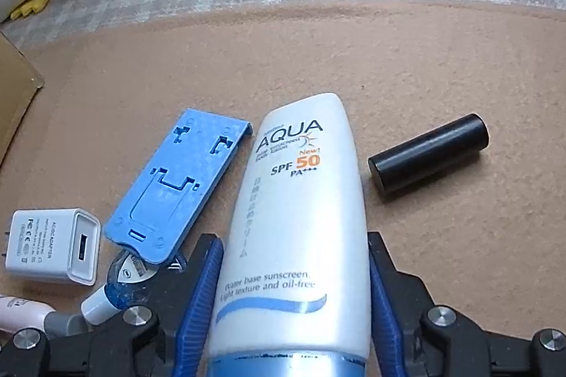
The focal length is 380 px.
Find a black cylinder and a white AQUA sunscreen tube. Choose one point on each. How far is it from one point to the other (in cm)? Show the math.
Black cylinder: pixel (442, 148), depth: about 14.8 cm
White AQUA sunscreen tube: pixel (287, 347), depth: about 7.3 cm
Difference across the image: about 7.5 cm
Depth difference = 14.8 - 7.3 = 7.5 cm
Distance = sqrt(difference across the image^2 + depth difference^2) = sqrt(7.5^2 + 7.5^2) = 10.6 cm
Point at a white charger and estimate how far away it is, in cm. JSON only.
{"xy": [53, 243], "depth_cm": 14.9}
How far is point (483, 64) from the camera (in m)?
0.179
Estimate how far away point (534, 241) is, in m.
0.134
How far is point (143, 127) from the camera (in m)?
0.199
